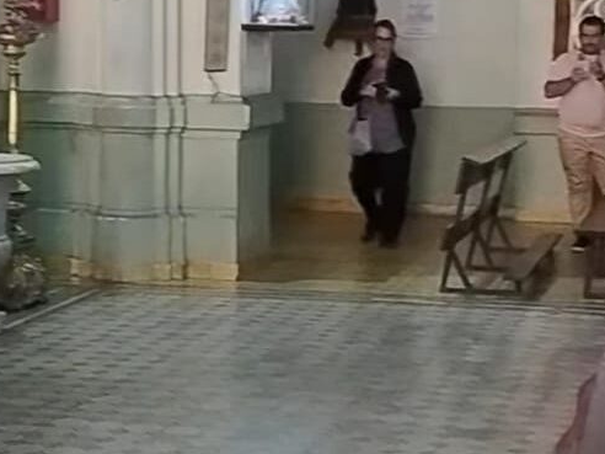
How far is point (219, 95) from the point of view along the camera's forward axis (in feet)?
29.4

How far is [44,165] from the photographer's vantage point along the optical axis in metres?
9.21

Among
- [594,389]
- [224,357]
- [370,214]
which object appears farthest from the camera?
[370,214]

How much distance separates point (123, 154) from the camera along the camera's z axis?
8.94 metres

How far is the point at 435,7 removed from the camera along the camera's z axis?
1179 cm

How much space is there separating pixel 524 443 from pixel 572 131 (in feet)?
15.5

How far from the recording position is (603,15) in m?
11.3

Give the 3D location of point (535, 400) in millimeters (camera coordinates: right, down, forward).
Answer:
(921, 685, 6378)

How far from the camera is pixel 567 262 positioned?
9.85m

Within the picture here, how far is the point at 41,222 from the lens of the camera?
30.3ft

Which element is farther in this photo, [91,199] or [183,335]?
[91,199]

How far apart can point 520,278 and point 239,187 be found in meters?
1.66

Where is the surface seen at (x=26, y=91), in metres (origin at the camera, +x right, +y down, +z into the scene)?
(-1.58, -0.77, 9.16)

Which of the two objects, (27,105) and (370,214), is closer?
(27,105)

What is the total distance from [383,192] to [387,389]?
428 cm

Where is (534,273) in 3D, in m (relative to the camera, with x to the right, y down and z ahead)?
(1.32, 0.27, 9.17)

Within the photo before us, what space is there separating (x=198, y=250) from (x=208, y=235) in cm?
10

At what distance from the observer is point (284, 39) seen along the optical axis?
39.5 feet

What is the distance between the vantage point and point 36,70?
30.0 feet

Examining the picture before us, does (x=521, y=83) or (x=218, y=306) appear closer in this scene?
(x=218, y=306)

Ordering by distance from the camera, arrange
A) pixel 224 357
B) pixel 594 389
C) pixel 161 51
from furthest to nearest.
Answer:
pixel 161 51
pixel 224 357
pixel 594 389

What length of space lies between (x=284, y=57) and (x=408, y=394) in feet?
19.6

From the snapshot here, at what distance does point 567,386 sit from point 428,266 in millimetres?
3180
